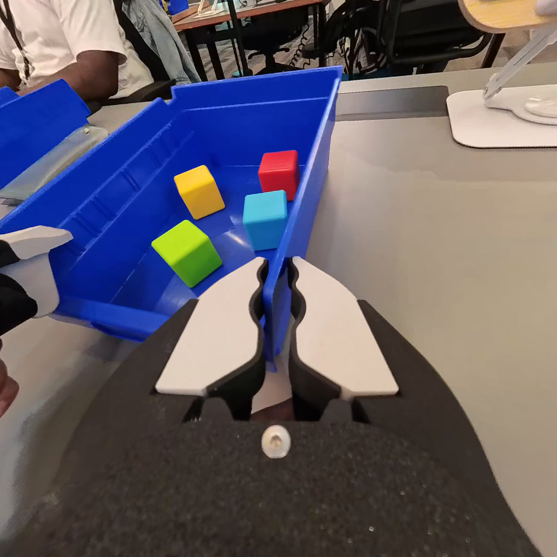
The depth of the spot at (544, 235) is 8.2in.
Of the spot at (78, 53) and the spot at (299, 58), the shallower in depth is the spot at (78, 53).
Judging by eye, the spot at (98, 296) is 9.0in from the camera.
As the crow flies, the spot at (78, 53) to the spot at (544, 235) is 43.7in.
The spot at (361, 394) sits 2.5in from the camera.
The depth of the spot at (547, 13) is 7.4in.
